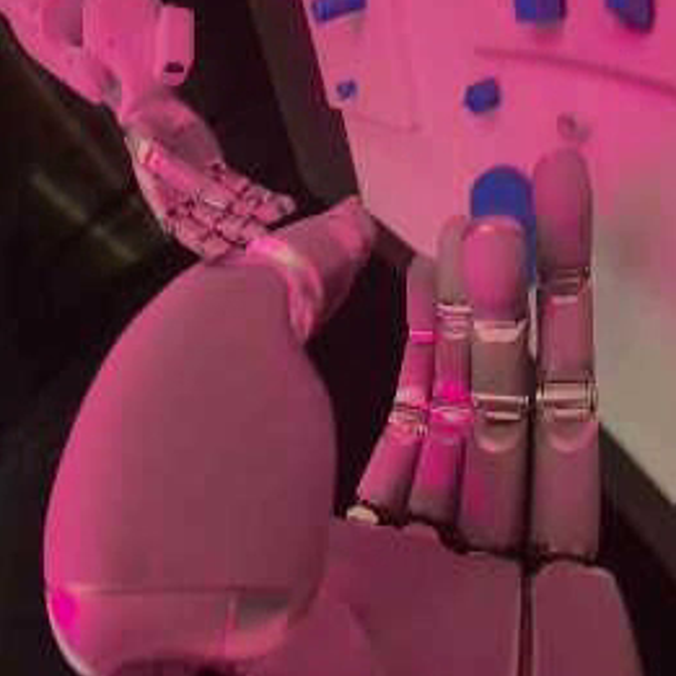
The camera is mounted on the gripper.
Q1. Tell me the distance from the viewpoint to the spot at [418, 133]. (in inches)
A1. 9.2

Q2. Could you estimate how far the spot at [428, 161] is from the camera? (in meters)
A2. 0.240

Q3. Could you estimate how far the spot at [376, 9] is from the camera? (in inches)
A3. 7.8

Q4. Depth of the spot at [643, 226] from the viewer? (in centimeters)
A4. 10.8

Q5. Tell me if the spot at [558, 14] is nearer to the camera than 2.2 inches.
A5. No.

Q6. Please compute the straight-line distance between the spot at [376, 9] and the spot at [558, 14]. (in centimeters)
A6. 14.6

